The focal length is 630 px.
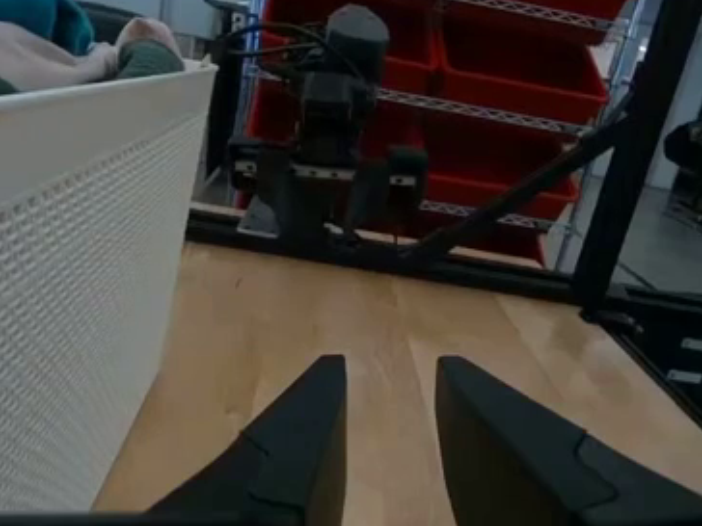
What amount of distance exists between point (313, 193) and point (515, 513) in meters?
0.55

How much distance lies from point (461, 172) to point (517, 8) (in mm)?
587

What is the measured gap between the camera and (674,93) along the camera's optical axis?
2.287ft

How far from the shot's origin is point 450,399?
96mm

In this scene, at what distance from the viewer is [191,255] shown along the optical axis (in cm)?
69.4

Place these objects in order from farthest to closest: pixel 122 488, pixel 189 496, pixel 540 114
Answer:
pixel 540 114
pixel 122 488
pixel 189 496

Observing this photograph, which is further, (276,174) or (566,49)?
(566,49)

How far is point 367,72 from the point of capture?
603mm

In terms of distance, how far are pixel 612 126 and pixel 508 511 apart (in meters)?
0.73

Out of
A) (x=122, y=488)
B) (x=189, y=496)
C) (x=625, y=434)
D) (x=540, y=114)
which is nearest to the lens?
(x=189, y=496)

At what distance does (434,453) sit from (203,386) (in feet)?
0.55

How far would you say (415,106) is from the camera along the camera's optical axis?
7.379 feet

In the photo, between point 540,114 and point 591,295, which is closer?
point 591,295

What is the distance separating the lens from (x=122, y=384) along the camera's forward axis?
1.063 ft

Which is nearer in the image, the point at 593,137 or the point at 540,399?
the point at 540,399

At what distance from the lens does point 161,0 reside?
4.04 meters

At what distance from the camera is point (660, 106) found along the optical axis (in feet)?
2.31

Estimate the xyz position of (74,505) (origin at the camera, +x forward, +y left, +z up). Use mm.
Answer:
(271, 123, -108)

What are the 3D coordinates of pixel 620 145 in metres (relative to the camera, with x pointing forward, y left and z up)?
(0.727, -0.310, 0.135)

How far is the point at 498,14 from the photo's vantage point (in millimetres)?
2158

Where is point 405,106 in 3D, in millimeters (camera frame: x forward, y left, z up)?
(2263, -196, 560)

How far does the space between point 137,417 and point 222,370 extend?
0.284ft

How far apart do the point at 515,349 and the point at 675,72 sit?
14.28 inches
